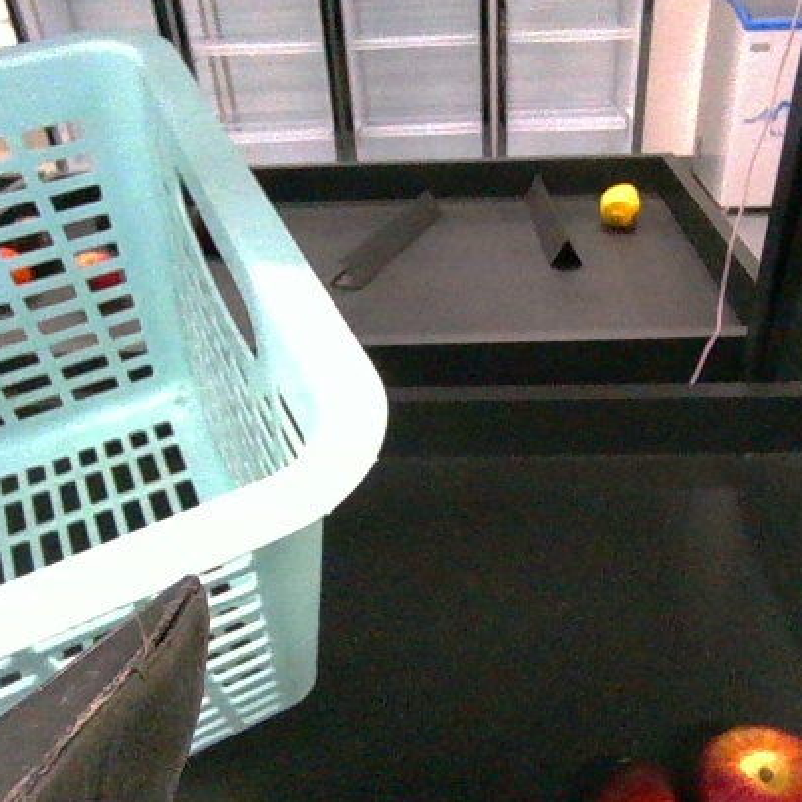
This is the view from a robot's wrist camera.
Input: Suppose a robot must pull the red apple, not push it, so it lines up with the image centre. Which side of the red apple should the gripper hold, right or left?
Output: Left.
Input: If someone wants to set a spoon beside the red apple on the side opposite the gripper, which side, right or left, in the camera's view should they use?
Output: Right.
